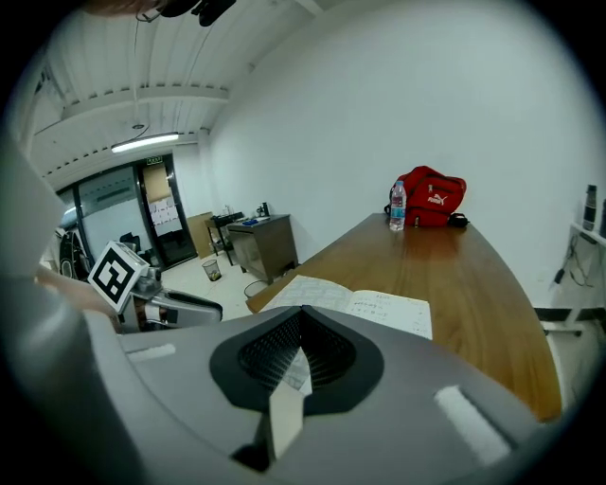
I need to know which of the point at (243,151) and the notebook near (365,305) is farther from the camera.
the point at (243,151)
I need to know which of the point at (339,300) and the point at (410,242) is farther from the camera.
the point at (410,242)
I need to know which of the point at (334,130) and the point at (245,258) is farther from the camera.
the point at (245,258)
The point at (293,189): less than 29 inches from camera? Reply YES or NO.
NO
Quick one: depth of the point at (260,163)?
60.4 inches
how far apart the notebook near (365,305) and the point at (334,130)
44.4 inches
